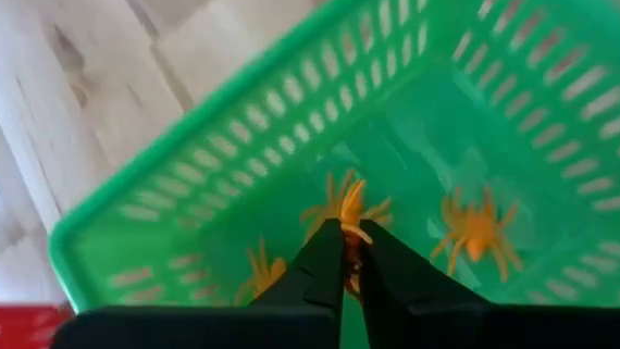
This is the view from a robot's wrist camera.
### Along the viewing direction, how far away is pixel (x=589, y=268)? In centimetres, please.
11.6 centimetres

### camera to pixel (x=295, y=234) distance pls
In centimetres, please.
14.0 centimetres

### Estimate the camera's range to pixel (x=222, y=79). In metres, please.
0.160 metres

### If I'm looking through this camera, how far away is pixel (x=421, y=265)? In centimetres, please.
7.4 centimetres

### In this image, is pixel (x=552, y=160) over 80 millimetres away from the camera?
Yes

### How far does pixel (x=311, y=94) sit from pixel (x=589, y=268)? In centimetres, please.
11.1 centimetres

